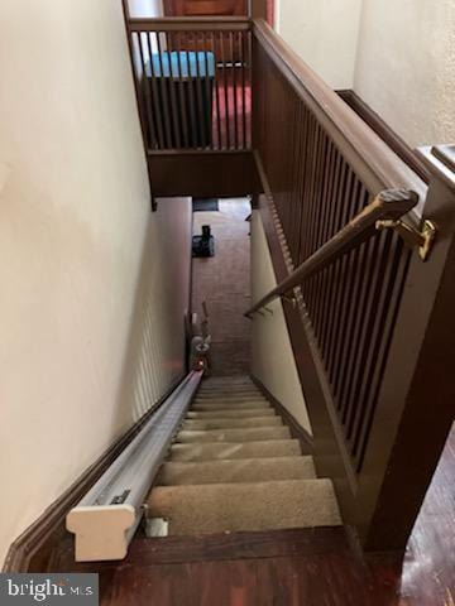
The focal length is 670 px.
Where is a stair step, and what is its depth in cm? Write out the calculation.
Position in the image: (245, 505)
Edge pixels: (149, 510), (336, 505)
Apparent span = √((336 − 149)² + (510 − 505)²) = 187 px
Physical span ≈ 71.9 cm
Distance = focal length × physical span ÷ apparent span = 670 × 71.9 ÷ 187 = 257.6 cm
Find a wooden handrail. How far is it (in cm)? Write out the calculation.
Position in the image: (341, 123)
Edge pixels: (253, 22), (420, 213)
Apparent span = √((420 − 253)² + (213 − 22)²) = 254 px
Physical span ≈ 88.5 cm
Distance = focal length × physical span ÷ apparent span = 670 × 88.5 ÷ 254 = 233.4 cm
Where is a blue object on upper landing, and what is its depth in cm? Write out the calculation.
Position in the image: (181, 65)
Edge pixels: (145, 66), (214, 63)
Apparent span = √((214 − 145)² + (66 − 63)²) = 69 px
Physical span ≈ 45.9 cm
Distance = focal length × physical span ÷ apparent span = 670 × 45.9 ÷ 69 = 445.7 cm
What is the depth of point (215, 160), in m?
4.897
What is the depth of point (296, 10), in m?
4.849
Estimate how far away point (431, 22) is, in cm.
376.7
